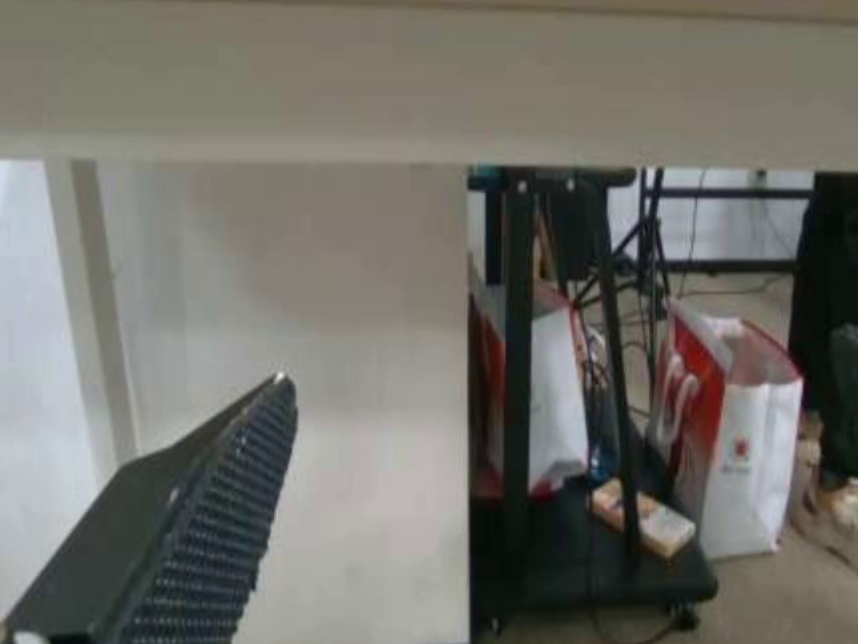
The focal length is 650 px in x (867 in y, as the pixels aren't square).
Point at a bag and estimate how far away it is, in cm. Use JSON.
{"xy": [729, 385], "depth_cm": 115.4}
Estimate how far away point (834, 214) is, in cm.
141.3
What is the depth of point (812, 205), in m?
1.53
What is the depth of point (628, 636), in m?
1.07
